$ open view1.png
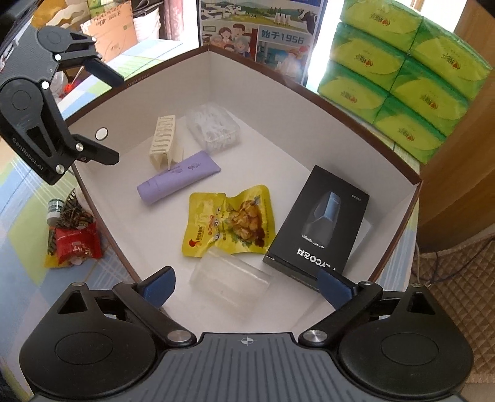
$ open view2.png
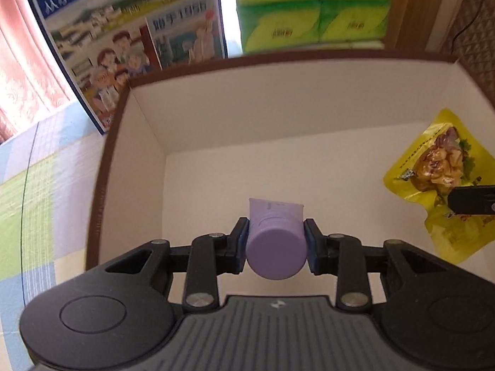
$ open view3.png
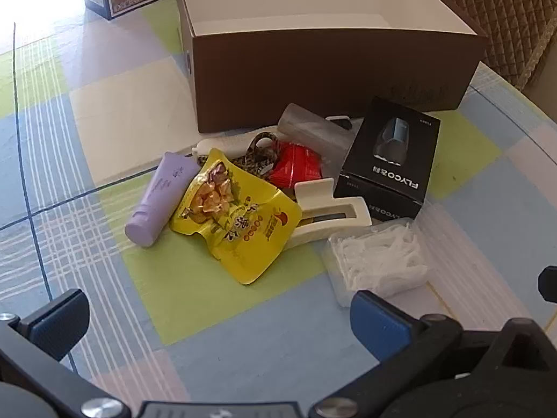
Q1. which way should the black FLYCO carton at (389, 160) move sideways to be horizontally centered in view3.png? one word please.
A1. Left

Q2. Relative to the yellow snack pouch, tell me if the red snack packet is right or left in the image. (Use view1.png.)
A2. Left

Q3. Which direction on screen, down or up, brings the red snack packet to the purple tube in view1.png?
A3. Up

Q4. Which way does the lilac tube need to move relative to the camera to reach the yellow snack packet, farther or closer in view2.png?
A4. Farther

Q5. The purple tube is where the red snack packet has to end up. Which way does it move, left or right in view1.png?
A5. Right

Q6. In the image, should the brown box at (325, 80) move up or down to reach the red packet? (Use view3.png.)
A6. Down

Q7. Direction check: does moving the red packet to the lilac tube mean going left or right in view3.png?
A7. Left

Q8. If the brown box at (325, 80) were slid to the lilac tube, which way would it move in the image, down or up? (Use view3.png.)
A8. Down

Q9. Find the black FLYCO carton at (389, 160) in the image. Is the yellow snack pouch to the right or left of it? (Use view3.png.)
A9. Left

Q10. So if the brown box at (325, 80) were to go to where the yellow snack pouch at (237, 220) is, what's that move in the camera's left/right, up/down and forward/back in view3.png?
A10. 94 mm left; 138 mm down; 67 mm back

